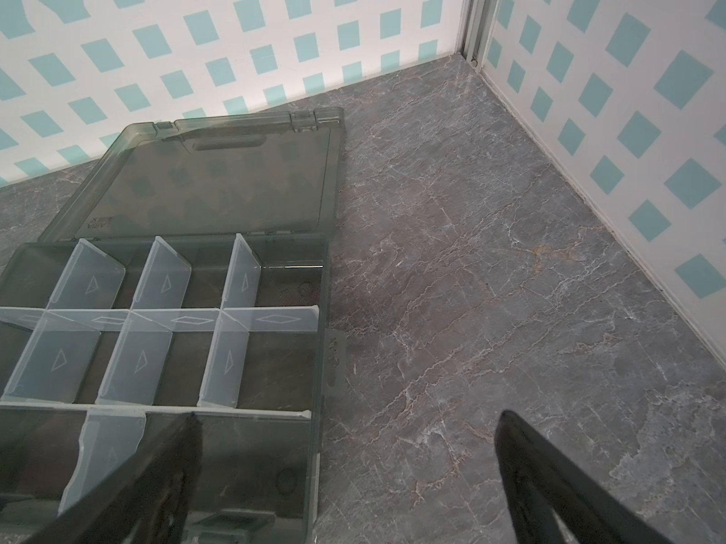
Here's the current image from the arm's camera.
Question: Looking at this photo, what's the depth of pixel (389,83)?
Answer: 41.7 cm

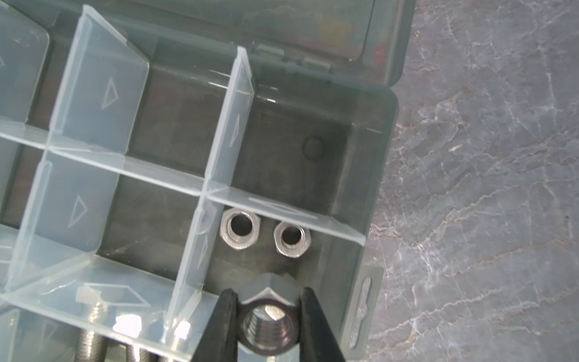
Question: Looking at this photo, what's the depth of pixel (458,360)?
Answer: 17.0 cm

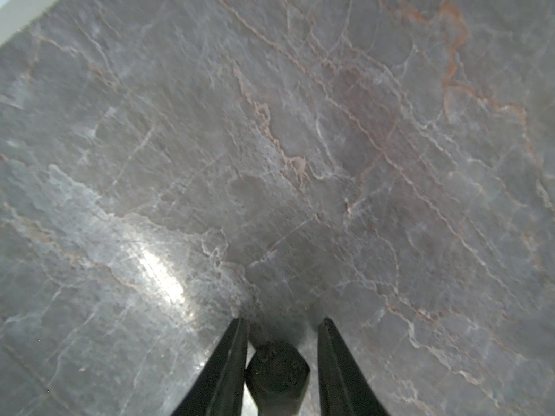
Question: Looking at this photo, what's the depth of pixel (493,271)?
Answer: 10.5 cm

